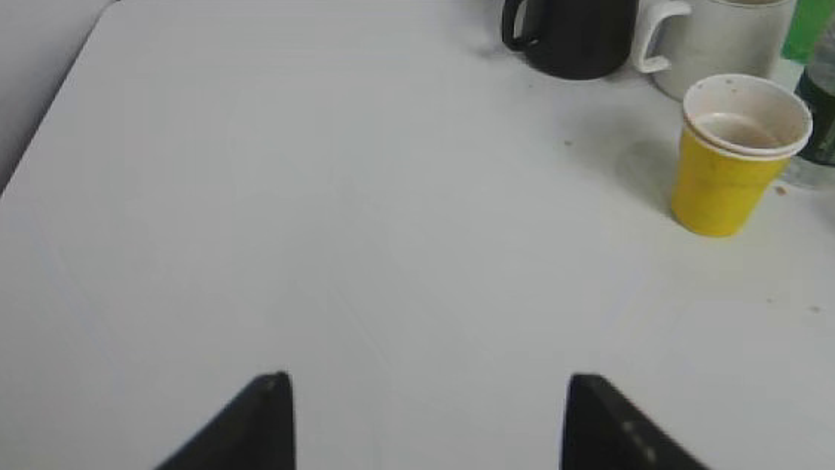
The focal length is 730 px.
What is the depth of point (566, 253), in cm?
46.3
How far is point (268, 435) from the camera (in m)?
0.103
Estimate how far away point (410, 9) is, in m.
0.657
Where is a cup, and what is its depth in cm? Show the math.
Pixel: (722, 24)
Edges: (654, 6), (781, 48)
Size in the image = √((781 − 654)² + (48 − 6)²) = 134 px
Actual size ≈ 9.7 cm
Depth = focal length × actual size / size in the image = 730 × 9.7 / 134 = 52.8 cm
